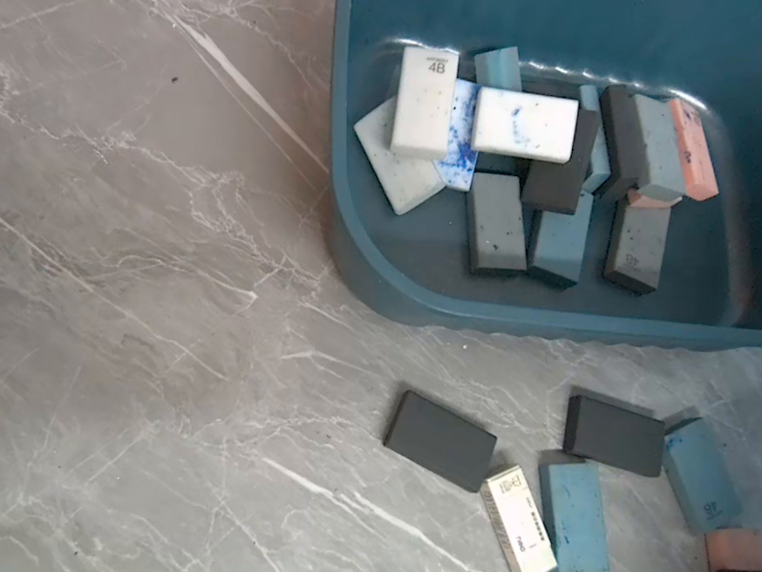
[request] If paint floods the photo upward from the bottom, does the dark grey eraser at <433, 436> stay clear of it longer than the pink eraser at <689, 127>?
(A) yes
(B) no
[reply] (B) no
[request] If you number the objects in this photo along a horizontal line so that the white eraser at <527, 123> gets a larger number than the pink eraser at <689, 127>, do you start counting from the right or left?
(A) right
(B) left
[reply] (A) right
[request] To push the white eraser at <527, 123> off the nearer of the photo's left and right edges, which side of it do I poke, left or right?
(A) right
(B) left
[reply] (B) left
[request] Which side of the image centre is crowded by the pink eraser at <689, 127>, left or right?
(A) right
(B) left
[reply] (A) right
